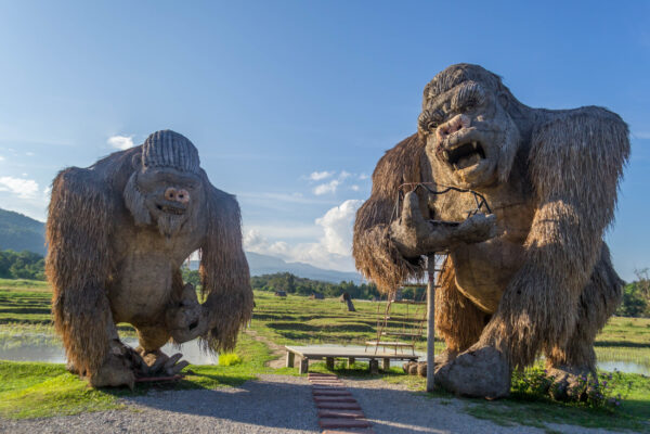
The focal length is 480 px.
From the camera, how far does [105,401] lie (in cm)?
442

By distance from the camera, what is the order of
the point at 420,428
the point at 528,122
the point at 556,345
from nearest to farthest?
the point at 420,428, the point at 556,345, the point at 528,122

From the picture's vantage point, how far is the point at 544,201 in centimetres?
519

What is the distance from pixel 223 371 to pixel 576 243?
474cm

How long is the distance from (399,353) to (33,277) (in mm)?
33360

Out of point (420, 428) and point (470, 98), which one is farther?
point (470, 98)

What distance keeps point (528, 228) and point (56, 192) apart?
5087 millimetres

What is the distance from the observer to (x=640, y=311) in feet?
108

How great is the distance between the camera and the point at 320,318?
60.1 feet

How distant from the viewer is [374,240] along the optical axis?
224 inches

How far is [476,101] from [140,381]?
4.74m

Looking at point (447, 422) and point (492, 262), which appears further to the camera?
point (492, 262)

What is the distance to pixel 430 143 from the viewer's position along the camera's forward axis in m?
5.85

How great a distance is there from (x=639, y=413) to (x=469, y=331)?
6.56ft

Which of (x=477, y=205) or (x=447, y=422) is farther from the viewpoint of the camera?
(x=477, y=205)

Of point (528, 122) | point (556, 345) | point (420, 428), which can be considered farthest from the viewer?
point (528, 122)

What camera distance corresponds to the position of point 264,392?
5414 millimetres

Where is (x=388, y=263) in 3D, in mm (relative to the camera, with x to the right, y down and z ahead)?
(717, 521, 5469)

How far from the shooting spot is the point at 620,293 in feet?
18.4

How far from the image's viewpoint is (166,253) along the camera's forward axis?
17.3ft

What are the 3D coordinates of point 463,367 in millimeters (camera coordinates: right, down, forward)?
(1449, 1574, 5074)

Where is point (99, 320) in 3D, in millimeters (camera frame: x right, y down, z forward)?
(-2186, 1001, 4680)

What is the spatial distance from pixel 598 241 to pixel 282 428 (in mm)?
3674
